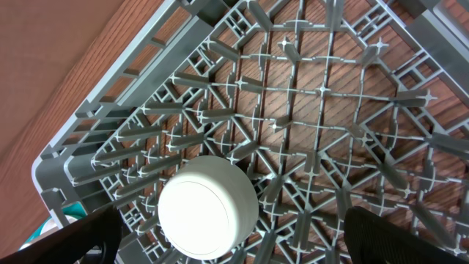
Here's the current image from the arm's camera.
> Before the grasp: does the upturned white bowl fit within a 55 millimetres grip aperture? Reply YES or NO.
NO
